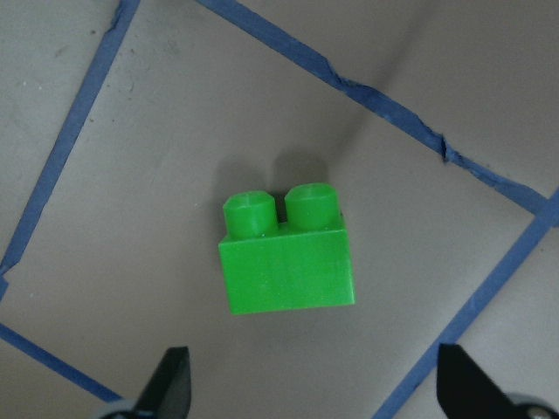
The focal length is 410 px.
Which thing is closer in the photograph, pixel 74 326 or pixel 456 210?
pixel 456 210

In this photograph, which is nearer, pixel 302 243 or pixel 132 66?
pixel 302 243

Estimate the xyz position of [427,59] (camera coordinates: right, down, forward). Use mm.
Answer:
(70, -72, 194)

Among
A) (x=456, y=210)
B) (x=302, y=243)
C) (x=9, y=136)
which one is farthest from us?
(x=9, y=136)

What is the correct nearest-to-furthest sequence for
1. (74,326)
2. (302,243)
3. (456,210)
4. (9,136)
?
(302,243)
(456,210)
(9,136)
(74,326)

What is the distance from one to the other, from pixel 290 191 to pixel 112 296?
13.1 cm

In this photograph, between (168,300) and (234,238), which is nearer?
(234,238)

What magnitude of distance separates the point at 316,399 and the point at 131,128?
0.188 metres

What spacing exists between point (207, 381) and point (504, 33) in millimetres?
246

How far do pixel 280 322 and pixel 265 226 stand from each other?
7.1 cm

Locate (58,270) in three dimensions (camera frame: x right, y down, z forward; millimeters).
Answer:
(-135, 37, 245)

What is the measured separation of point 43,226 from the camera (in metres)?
0.239

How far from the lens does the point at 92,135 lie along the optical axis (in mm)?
223

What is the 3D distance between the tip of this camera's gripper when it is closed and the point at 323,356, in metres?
0.080

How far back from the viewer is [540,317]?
0.215m

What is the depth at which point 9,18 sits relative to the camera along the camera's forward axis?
215mm

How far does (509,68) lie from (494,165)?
0.046 m

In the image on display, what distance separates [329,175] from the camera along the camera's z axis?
0.693 ft

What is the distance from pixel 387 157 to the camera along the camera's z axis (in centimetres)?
20.6

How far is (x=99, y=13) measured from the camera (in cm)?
21.0

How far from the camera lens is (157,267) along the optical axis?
23.5cm

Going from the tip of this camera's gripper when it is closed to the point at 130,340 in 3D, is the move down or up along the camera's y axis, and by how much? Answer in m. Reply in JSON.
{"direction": "down", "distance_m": 0.022}

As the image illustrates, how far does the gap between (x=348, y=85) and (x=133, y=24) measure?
115 millimetres

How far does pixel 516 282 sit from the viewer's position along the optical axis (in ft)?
0.698

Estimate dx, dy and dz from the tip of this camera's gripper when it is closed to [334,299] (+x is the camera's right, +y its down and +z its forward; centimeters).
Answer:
(1.3, -1.6, 2.9)

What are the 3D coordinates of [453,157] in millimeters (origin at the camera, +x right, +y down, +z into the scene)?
(86, -26, 202)

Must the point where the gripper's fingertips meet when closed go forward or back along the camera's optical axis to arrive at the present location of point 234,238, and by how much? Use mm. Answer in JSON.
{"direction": "forward", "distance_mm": 32}
